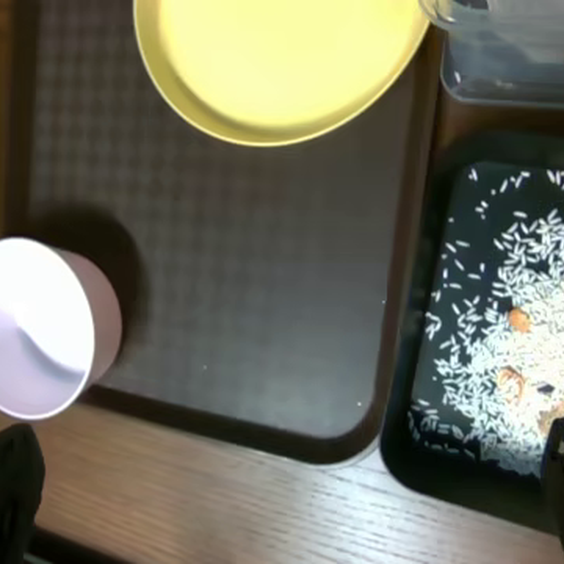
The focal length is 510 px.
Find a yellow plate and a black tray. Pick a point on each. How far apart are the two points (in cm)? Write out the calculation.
Yellow plate: pixel (271, 68), depth ≈ 30.8 cm
Black tray: pixel (459, 480), depth ≈ 28.3 cm
Difference across the image ≈ 26.3 cm
Depth difference = 30.8 − 28.3 = 2.5 cm
Distance = √(difference across the image² + depth difference²) = √(26.3² + 2.5²) = 26.4 cm
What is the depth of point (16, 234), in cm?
38.6
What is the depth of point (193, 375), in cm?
34.3
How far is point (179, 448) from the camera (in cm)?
35.2
